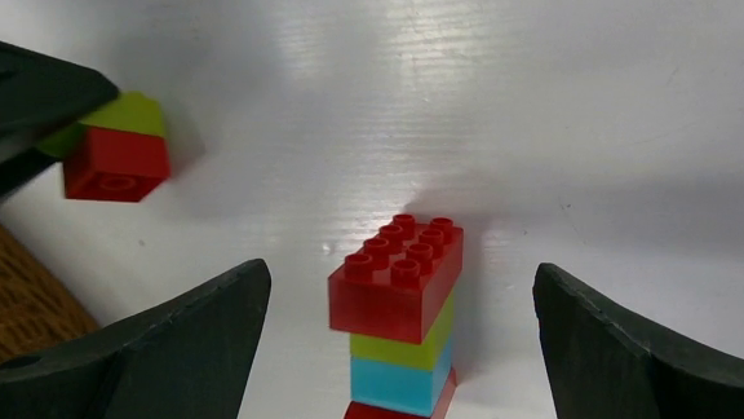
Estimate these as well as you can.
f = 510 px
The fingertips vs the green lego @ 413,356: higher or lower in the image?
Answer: higher
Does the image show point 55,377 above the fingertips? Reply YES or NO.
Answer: NO
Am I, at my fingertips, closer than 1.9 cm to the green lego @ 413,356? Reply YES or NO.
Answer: NO
